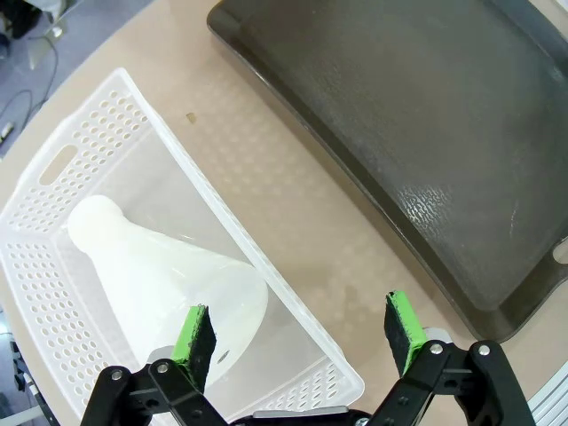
### If I drew a straight line from the point at (x=173, y=216) to the dark tray at (x=417, y=115), how long would it be (inches)?
8.9

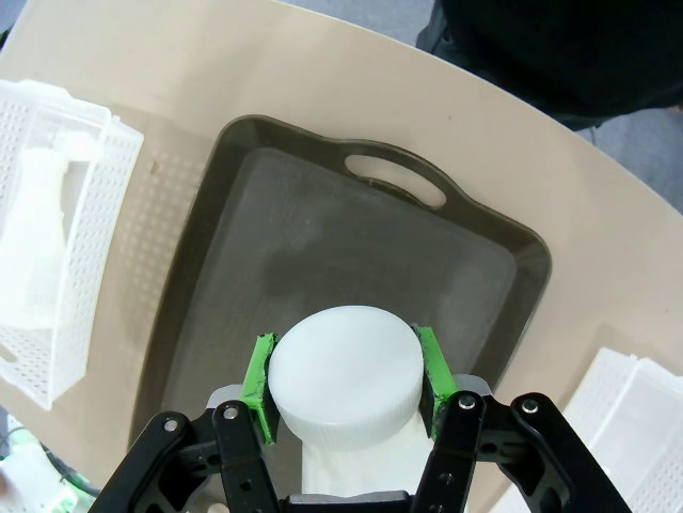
### If I drew a straight line from the point at (x=482, y=441) to the flask at (x=342, y=368), how long would it be (inches)?
2.0

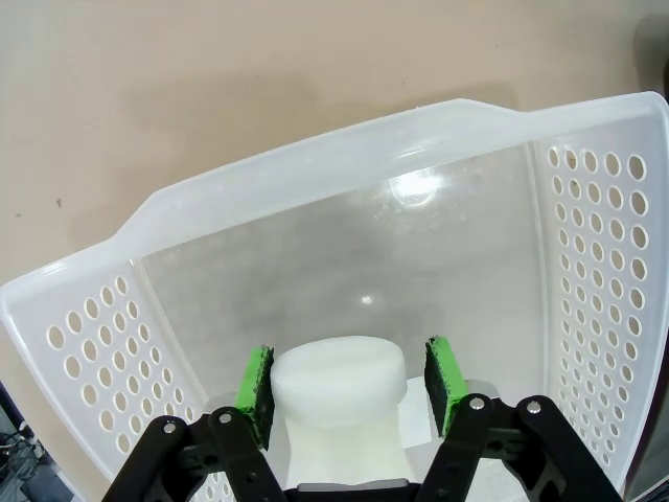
### If I drew a straight line from the point at (x=254, y=185) to the frosted white flask at (x=340, y=402), how long would it be (inches)?
3.3

